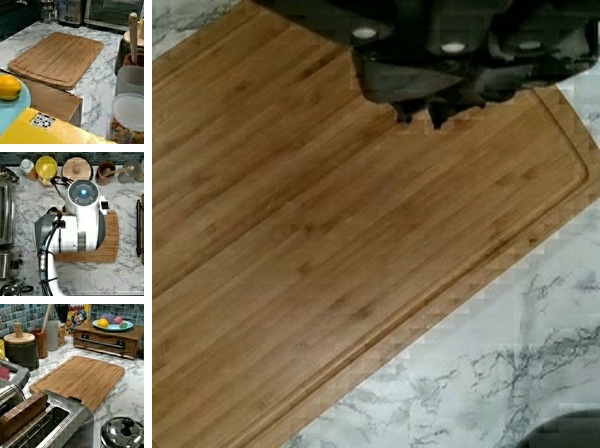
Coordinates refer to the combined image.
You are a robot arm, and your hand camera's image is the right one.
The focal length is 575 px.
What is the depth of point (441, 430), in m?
0.40
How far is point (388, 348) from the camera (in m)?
0.41
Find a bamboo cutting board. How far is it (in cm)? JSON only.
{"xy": [290, 252], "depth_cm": 42.3}
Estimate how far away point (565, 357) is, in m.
0.41
